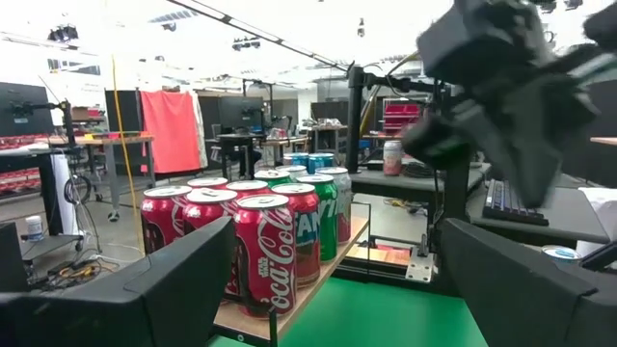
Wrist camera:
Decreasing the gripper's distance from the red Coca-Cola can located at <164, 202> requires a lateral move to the left.
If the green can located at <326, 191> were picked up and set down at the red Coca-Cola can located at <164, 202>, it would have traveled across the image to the left.
